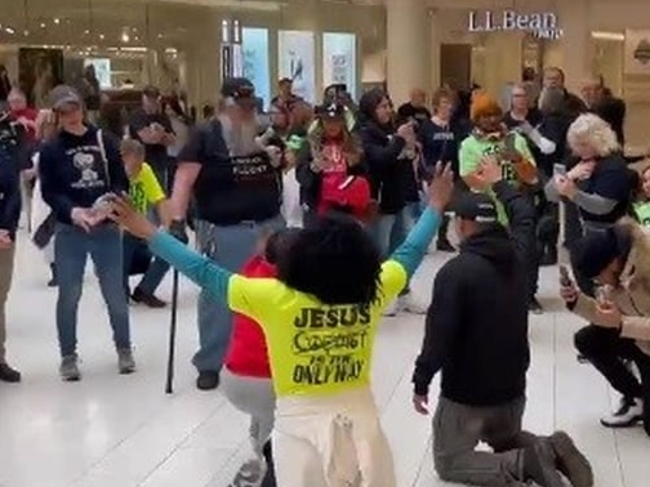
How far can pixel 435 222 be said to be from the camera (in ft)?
12.0

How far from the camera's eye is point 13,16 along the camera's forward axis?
17.5 m

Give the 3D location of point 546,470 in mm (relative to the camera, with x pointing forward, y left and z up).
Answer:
(4107, -818, -842)

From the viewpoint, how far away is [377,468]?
329 cm

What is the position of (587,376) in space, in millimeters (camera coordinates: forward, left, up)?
(6030, -1425, -725)

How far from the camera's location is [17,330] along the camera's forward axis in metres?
7.25

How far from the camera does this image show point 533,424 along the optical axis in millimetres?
5201

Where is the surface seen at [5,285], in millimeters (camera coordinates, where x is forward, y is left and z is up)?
(5919, 1672, -220)

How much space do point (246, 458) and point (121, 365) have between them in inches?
65.4

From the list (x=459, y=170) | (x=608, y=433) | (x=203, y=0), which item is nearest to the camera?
(x=608, y=433)

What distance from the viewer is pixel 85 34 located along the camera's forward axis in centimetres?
1808

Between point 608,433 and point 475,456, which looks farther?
point 608,433

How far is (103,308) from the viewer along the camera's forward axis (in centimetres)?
782

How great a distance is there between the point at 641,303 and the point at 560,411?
82 cm

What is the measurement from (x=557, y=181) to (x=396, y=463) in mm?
2366

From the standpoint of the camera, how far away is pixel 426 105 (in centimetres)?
1165

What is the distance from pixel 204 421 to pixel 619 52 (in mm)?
20134

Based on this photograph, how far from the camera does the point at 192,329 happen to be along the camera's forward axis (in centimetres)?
728

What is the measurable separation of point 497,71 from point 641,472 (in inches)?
774

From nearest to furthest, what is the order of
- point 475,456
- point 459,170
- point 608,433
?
point 475,456
point 608,433
point 459,170

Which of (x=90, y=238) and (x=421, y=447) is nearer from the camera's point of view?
(x=421, y=447)

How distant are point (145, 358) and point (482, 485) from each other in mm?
2731

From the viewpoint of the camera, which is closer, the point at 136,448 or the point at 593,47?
the point at 136,448
